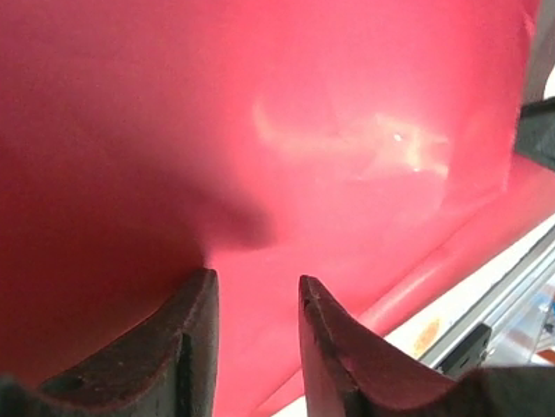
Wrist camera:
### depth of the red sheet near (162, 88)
11.3 centimetres

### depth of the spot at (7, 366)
11.9 centimetres

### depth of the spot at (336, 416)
8.7 centimetres

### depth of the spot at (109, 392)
7.3 centimetres

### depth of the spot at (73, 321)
12.6 centimetres

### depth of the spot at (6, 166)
9.9 centimetres

